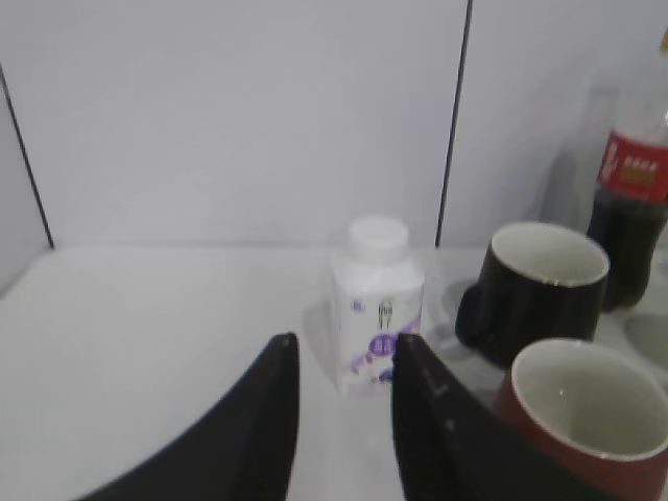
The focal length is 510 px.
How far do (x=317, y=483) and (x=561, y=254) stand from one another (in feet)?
0.80

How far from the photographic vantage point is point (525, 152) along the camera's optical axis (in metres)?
0.48

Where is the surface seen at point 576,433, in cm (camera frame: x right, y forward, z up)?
(14.1, 30.1, -11.7)

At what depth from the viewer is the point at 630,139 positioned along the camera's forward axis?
1.252 feet

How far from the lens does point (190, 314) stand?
1.426 ft

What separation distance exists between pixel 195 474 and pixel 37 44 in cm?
47.1

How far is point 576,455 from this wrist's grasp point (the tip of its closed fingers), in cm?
16.9

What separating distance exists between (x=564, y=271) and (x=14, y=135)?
1.599 feet

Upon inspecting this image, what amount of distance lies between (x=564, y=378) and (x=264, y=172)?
1.003ft

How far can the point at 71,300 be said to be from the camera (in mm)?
451

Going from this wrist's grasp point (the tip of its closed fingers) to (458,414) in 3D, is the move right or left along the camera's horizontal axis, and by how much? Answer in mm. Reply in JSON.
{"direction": "right", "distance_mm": 17}

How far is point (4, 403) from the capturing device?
0.35 m

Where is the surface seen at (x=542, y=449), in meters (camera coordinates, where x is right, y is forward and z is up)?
(0.098, 0.245, -0.103)

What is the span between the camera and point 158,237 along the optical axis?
1.717 feet

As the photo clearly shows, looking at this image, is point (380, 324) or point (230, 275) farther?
point (230, 275)

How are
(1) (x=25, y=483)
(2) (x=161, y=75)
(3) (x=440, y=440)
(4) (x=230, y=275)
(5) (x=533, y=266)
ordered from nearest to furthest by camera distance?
(3) (x=440, y=440) < (1) (x=25, y=483) < (5) (x=533, y=266) < (2) (x=161, y=75) < (4) (x=230, y=275)

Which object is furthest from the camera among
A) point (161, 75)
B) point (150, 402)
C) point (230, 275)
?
point (230, 275)

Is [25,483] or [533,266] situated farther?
[533,266]

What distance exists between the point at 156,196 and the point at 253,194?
94 millimetres

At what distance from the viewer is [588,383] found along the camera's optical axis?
0.30 m

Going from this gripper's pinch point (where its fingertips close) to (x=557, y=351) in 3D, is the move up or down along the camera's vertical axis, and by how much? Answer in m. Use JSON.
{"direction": "down", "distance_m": 0.033}

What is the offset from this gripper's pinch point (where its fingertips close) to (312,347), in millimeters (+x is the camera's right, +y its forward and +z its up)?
(-20, 282, -54)

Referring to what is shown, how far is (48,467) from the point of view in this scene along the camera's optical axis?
31.1 cm

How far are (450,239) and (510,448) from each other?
46.4 centimetres

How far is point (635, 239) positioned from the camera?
1.340ft

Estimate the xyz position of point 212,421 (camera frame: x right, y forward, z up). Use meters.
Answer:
(-0.019, 0.081, -0.030)

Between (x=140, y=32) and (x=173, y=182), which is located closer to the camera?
(x=140, y=32)
